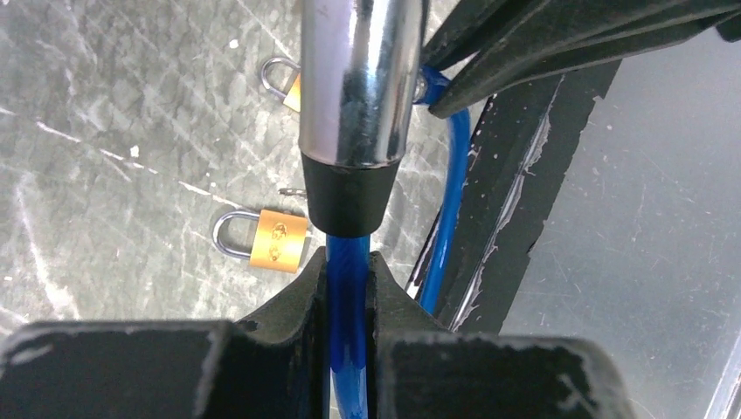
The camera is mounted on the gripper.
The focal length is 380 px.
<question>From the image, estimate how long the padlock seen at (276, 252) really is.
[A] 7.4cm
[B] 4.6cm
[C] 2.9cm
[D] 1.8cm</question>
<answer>[A]</answer>
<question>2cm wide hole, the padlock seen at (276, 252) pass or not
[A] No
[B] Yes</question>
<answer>[A]</answer>
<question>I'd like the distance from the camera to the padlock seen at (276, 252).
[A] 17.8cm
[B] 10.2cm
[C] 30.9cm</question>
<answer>[C]</answer>
